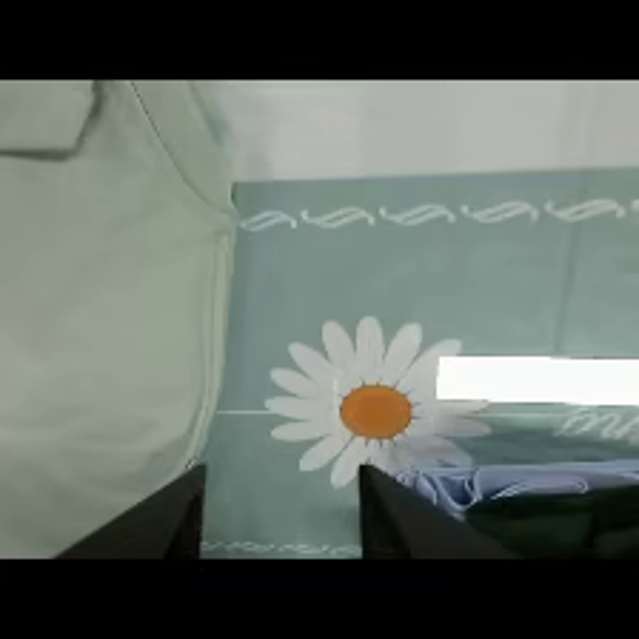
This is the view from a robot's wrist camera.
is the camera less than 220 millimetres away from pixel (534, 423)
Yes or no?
no
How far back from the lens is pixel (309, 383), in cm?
roughly 36.4 centimetres
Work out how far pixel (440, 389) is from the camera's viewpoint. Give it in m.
roughly 0.358 metres
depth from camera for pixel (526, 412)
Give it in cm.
roughly 35.9 centimetres
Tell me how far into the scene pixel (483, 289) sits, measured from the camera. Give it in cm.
roughly 32.5 centimetres
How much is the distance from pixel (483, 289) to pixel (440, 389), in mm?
roughly 62 millimetres
